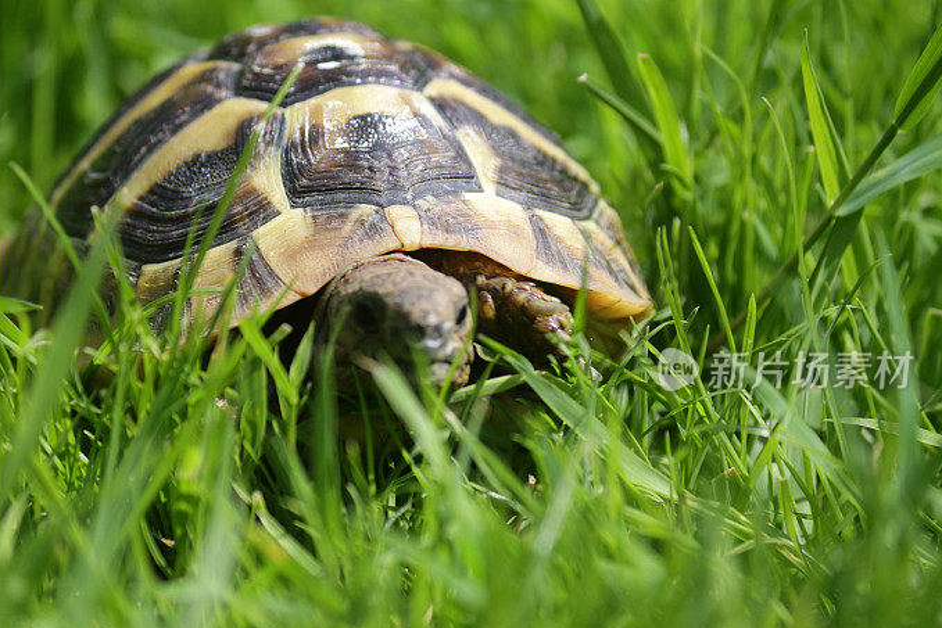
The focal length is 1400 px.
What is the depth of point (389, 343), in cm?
23.8
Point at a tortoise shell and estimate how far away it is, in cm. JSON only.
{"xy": [337, 172], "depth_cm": 26.1}
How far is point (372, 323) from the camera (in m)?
0.238
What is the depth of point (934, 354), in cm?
27.4
